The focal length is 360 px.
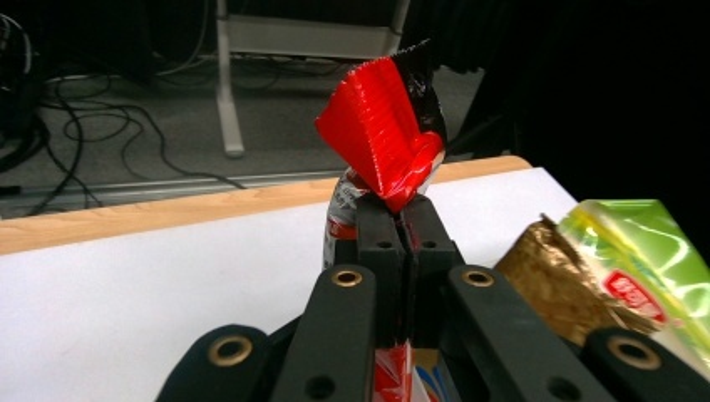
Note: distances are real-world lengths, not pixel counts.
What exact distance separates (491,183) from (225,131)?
1.197 m

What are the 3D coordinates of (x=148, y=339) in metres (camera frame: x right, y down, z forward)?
(-0.173, 0.115, 0.301)

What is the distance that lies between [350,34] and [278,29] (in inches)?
12.19

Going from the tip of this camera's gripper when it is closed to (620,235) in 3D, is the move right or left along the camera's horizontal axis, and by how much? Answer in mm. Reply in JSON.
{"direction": "right", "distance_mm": 185}

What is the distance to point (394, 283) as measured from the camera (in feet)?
0.261

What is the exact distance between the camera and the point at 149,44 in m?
1.283

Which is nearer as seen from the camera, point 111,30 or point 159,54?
point 111,30

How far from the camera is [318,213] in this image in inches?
17.04

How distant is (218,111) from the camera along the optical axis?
1589mm

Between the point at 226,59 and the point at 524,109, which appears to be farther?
the point at 226,59

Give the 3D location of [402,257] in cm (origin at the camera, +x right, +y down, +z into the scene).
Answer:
(1.1, 1.2, 8.2)

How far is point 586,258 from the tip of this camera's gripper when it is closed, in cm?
22.6

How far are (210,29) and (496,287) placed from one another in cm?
196.2

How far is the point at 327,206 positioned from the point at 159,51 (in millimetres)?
1704

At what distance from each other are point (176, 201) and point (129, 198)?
0.919 m

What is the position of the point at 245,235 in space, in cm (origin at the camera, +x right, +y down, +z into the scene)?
(-11.8, 3.6, 39.0)

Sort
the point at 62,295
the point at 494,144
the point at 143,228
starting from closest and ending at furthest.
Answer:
the point at 62,295
the point at 143,228
the point at 494,144

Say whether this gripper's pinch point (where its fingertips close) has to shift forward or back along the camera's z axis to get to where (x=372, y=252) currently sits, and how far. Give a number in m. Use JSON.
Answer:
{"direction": "back", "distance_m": 0.035}

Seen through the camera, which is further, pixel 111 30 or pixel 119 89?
pixel 119 89

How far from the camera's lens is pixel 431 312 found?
82 millimetres

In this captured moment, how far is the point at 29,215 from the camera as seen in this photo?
1.069m

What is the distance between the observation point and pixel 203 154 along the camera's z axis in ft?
4.550

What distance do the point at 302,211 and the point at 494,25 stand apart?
2116mm

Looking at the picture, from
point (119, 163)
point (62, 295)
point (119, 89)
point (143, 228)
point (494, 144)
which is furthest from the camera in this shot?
point (119, 89)

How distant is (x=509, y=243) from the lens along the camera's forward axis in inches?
18.27

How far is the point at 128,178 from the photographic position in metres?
1.236

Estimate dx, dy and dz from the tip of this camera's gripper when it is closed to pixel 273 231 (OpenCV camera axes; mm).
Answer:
(-100, 26, 288)
